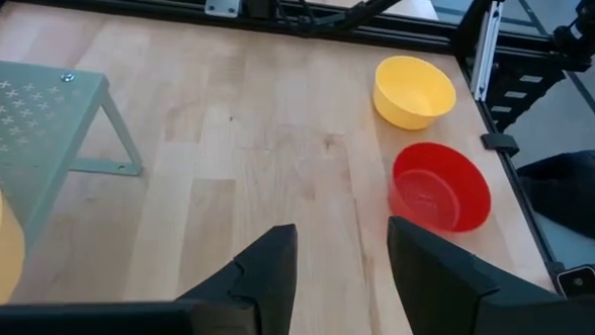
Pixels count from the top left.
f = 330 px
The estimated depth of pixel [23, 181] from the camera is 0.205 metres.
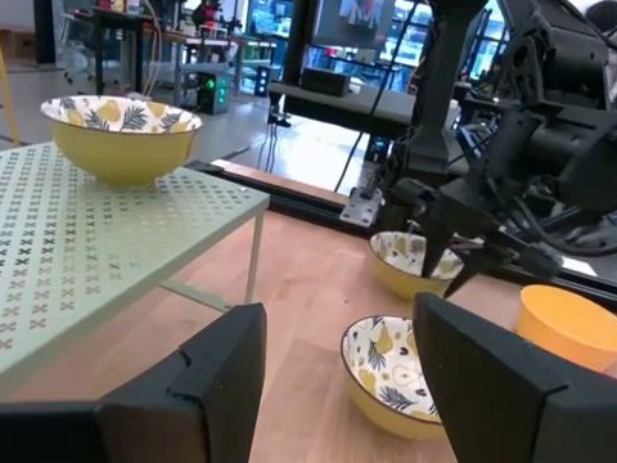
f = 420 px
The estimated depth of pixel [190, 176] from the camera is 0.377 metres.
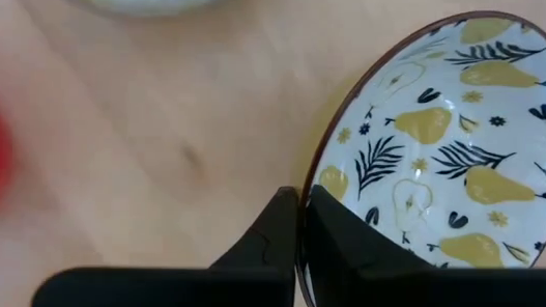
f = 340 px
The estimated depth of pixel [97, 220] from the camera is 0.183 metres.
